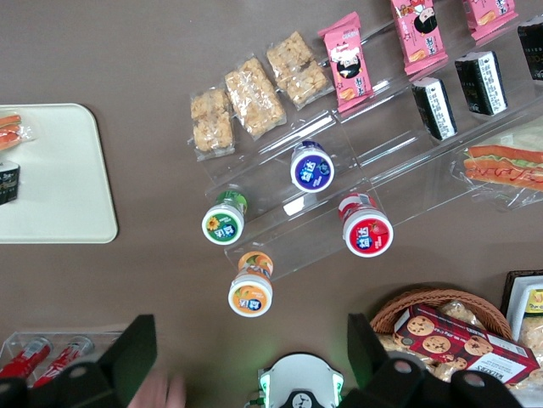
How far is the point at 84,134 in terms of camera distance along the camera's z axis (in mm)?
580

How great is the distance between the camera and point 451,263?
2.083 feet

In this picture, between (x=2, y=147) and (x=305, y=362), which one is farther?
(x=305, y=362)

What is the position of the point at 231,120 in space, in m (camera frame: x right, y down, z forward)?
(-0.070, -0.135, 0.523)

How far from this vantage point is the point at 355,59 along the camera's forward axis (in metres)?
0.457

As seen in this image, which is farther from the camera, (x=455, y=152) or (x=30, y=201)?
(x=30, y=201)

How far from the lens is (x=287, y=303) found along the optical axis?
2.250ft

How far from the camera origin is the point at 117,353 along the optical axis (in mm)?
107

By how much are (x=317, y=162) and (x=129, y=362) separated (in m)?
0.331

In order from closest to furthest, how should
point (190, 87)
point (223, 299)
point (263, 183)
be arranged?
point (190, 87) < point (263, 183) < point (223, 299)

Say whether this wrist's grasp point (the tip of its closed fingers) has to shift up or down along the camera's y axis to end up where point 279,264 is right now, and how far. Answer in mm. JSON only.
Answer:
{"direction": "down", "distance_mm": 67}

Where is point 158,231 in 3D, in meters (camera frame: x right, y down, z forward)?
(-0.230, 0.053, 0.642)

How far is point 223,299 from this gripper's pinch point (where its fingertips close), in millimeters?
564

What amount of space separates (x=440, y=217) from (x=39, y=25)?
759mm

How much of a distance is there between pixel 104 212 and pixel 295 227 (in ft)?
1.214

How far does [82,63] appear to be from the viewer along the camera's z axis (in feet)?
1.770

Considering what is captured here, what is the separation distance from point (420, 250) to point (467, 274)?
0.370ft

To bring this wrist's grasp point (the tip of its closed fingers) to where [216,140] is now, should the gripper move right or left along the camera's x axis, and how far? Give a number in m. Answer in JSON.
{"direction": "left", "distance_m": 0.082}

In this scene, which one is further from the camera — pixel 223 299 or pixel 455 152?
pixel 223 299

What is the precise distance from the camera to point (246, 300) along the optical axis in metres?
0.410

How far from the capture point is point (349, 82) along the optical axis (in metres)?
0.470

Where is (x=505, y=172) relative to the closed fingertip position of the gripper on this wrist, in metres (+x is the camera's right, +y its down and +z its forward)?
(0.272, -0.089, 0.214)

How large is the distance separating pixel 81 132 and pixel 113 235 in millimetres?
201

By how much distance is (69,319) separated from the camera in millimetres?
727

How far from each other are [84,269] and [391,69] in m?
0.700

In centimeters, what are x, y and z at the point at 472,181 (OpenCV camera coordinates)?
(26.7, -3.1, 43.9)

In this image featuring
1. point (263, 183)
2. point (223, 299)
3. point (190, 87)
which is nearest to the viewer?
point (190, 87)
